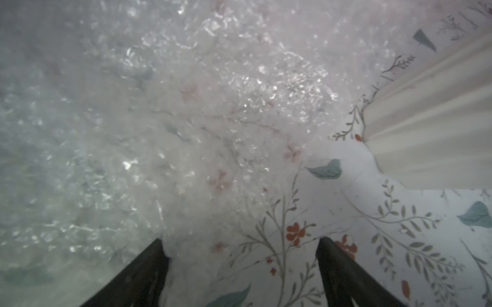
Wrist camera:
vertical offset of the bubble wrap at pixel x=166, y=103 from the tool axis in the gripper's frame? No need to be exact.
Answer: 62mm up.
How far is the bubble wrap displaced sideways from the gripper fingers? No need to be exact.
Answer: 55mm to the left.
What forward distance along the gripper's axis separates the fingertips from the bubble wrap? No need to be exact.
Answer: 58mm.
